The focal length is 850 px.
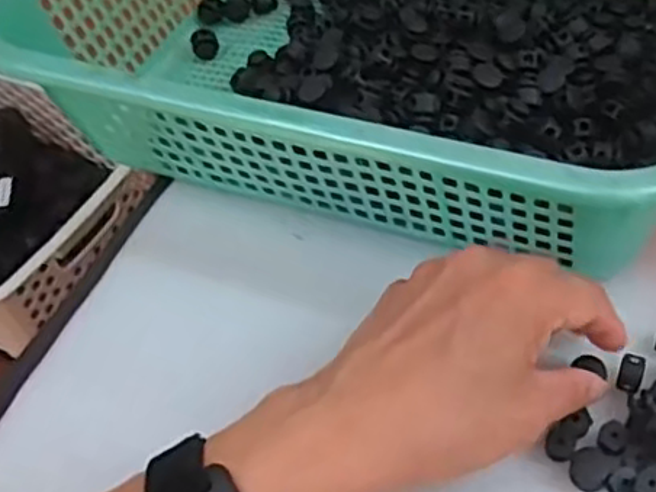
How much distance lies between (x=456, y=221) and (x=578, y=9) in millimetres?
205

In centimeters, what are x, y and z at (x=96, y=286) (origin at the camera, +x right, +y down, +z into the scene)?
(-11.7, 2.1, 45.8)

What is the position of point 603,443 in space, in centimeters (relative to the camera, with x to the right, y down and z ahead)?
(11.9, 8.5, 35.3)

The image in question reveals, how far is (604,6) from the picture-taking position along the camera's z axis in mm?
526

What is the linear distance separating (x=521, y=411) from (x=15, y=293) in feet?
1.410

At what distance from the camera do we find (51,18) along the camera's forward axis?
0.497m

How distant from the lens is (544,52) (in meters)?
0.469

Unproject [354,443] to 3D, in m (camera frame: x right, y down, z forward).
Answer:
(0.010, 0.068, 0.292)

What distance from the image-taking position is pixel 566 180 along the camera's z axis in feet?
1.083

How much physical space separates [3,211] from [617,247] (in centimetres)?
50.9

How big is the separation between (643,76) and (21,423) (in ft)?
1.211

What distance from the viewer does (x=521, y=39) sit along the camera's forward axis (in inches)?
18.55

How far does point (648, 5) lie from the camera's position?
525mm

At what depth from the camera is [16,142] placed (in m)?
0.764

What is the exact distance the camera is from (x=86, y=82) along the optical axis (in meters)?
0.400

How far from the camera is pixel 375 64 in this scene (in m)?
0.487

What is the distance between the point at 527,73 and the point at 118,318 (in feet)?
0.822
